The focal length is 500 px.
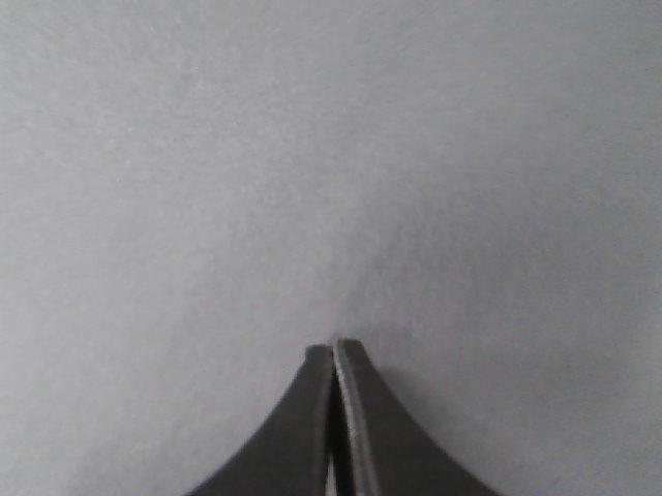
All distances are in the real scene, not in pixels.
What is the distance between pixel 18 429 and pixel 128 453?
0.093ft

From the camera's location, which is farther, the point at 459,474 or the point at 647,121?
the point at 647,121

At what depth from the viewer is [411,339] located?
0.470 ft

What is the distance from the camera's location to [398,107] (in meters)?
0.16

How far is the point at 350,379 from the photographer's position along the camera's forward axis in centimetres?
9.4

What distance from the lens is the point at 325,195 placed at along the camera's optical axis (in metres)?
0.15

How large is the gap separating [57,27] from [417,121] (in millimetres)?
112

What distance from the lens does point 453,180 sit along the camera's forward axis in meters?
0.15

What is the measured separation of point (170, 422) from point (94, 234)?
0.183 ft

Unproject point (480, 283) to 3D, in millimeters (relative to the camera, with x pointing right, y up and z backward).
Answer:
(41, -13, -143)

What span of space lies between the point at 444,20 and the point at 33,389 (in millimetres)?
159

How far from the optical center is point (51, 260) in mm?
140

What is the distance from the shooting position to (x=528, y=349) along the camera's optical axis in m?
0.14

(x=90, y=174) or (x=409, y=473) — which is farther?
(x=90, y=174)

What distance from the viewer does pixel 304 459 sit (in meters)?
0.07

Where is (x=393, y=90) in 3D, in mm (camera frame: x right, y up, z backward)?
(18, 45, -156)

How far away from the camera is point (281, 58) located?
15.6 centimetres

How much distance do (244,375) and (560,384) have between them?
0.284 feet

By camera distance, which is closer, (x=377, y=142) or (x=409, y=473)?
(x=409, y=473)

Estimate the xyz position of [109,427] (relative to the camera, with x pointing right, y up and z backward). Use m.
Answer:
(-0.059, -0.049, -0.133)

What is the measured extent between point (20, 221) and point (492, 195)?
13.3cm
